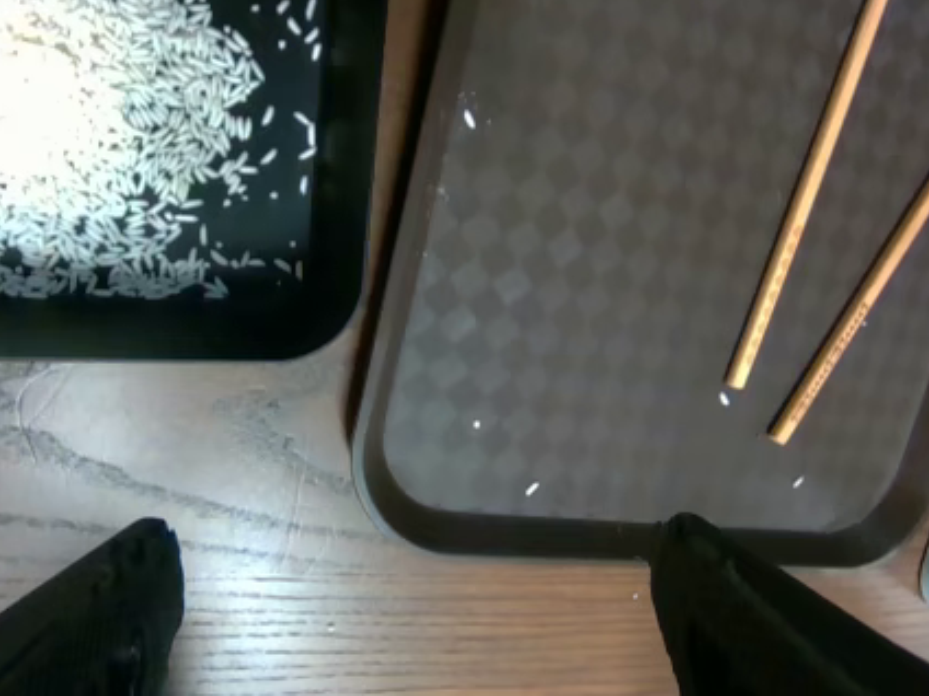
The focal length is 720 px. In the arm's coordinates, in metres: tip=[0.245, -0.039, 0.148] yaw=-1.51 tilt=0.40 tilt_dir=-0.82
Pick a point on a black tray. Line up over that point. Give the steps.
Black tray: at (277, 320)
Spot straight below the gripper: (278, 337)
Gap right in the picture: about 0.003 m
Gap up in the picture: about 0.000 m
Picture right, in the arm's axes = (cos(yaw), sin(yaw)) = (cos(-1.51), sin(-1.51)) = (0.061, -0.998)
Picture up, in the arm's axes = (-sin(yaw), cos(yaw)) = (0.998, 0.061)
Move = gap right * picture right + gap up * picture up = 0.003 * (0.061, -0.998) + 0.000 * (0.998, 0.061) = (0.000, -0.003) m
Target = tip + move = (0.245, -0.039) + (0.000, -0.003) = (0.245, -0.042) m
Distance to move = sqrt(0.000^2 + (-0.003)^2) = 0.003 m
Lined up already (within 0.02 m)? 0.003 < 0.02, so yes
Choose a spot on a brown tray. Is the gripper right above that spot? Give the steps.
Brown tray: at (651, 25)
Spot straight below the gripper: (278, 337)
Gap right in the picture: about 0.140 m
Gap up in the picture: about 0.100 m
Picture right, in the arm's axes = (cos(yaw), sin(yaw)) = (cos(-1.51), sin(-1.51)) = (0.061, -0.998)
Picture up, in the arm's axes = (-sin(yaw), cos(yaw)) = (0.998, 0.061)
Move = gap right * picture right + gap up * picture up = 0.140 * (0.061, -0.998) + 0.100 * (0.998, 0.061) = (0.108, -0.134) m
Target = tip + move = (0.245, -0.039) + (0.108, -0.134) = (0.353, -0.173) m
Distance to move = sqrt(0.108^2 + (-0.134)^2) = 0.172 m
Lined up (within 0.02 m)? 0.172 >= 0.02, so no
